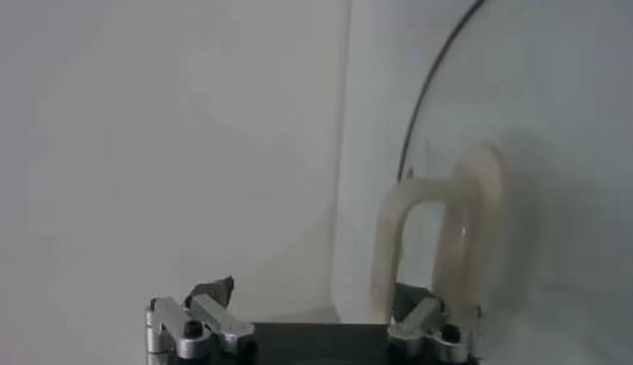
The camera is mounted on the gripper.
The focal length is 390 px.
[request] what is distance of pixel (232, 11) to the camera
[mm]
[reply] 470
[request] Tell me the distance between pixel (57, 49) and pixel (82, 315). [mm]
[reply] 362
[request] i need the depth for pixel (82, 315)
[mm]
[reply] 538
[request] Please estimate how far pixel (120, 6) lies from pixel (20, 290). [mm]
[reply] 402
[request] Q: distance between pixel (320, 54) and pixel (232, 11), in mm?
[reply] 119
